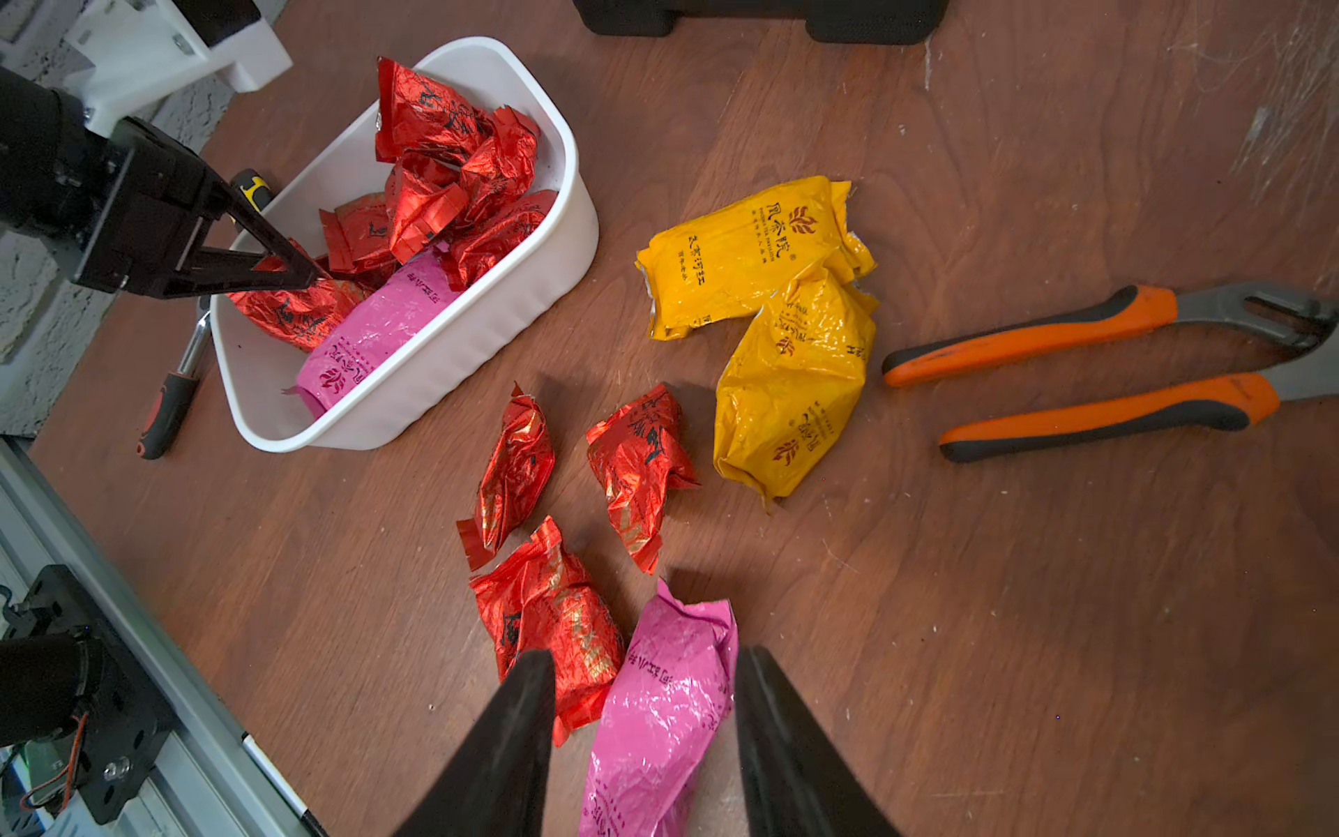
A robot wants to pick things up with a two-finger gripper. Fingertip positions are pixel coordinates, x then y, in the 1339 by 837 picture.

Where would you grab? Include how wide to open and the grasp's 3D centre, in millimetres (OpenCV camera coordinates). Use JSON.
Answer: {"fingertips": [[994, 312], [1022, 389]], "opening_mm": 35, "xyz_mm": [161, -26, 210]}

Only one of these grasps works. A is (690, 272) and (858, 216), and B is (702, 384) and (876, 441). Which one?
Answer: B

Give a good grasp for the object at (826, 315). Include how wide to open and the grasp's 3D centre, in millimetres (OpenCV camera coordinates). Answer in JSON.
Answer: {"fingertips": [[711, 375], [893, 339]], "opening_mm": 83, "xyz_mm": [70, -24, 221]}

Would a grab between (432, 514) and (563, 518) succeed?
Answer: Yes

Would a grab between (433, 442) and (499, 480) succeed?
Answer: No

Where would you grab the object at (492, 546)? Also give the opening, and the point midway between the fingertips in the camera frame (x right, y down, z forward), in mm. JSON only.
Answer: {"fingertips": [[489, 568], [575, 415]], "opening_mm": 90, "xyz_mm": [-64, 40, 259]}

